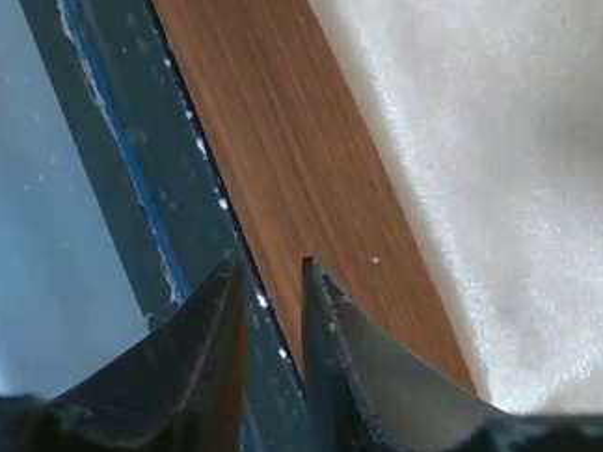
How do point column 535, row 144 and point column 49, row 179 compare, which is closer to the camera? point column 535, row 144
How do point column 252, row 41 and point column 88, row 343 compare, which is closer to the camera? point column 252, row 41
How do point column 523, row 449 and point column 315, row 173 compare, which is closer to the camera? point column 523, row 449
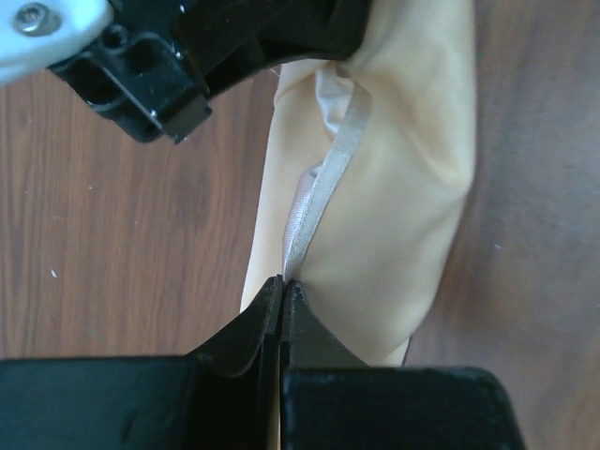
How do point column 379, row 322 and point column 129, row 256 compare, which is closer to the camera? point column 379, row 322
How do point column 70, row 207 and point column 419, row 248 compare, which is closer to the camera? point column 419, row 248
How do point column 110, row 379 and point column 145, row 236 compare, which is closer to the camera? point column 110, row 379
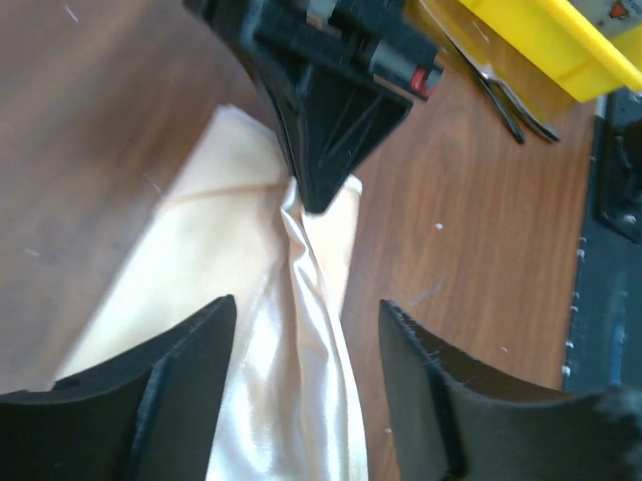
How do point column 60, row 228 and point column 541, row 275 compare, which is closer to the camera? point column 60, row 228
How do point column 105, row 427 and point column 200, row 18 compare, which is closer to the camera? point column 105, row 427
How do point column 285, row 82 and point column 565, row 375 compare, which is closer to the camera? point column 285, row 82
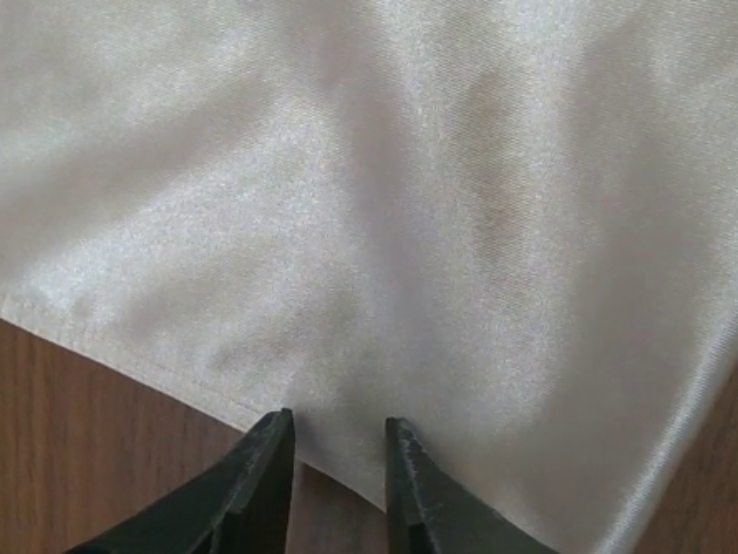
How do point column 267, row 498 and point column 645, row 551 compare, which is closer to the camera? point column 267, row 498
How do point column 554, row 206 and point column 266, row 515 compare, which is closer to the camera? point column 266, row 515
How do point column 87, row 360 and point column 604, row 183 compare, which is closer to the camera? point column 604, row 183
